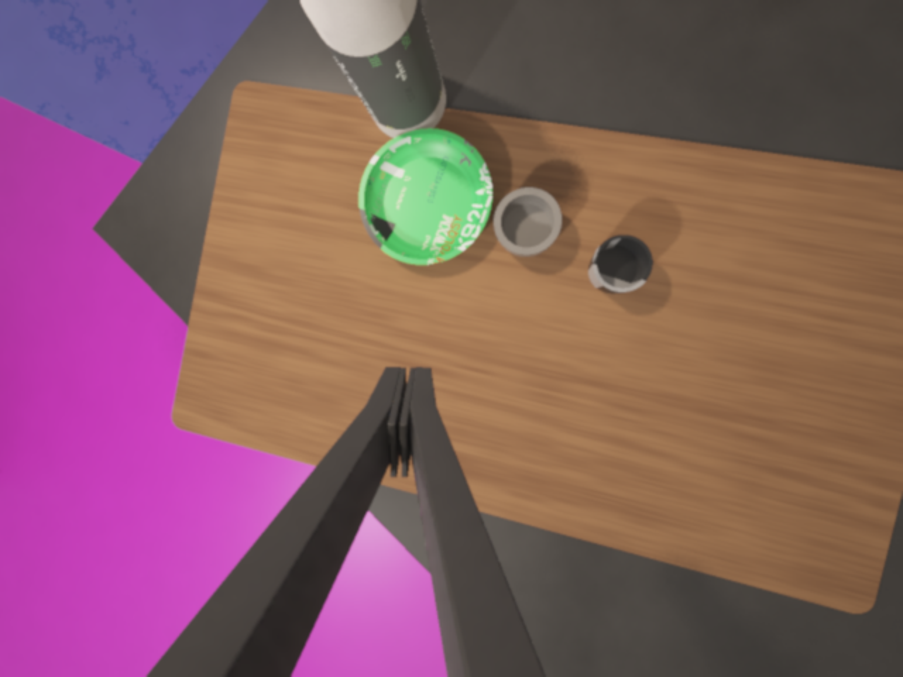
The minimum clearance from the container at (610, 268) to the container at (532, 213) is 25 mm.
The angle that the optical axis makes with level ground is 82 deg.
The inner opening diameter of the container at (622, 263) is 30 mm.
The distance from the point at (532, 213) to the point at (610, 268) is 62 mm.
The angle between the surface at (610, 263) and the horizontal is 0 deg.
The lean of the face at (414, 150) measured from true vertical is 52 deg.
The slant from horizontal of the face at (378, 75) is 90 deg.
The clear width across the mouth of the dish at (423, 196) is 83 mm.
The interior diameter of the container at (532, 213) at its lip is 33 mm.
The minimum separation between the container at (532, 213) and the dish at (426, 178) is 5 mm.
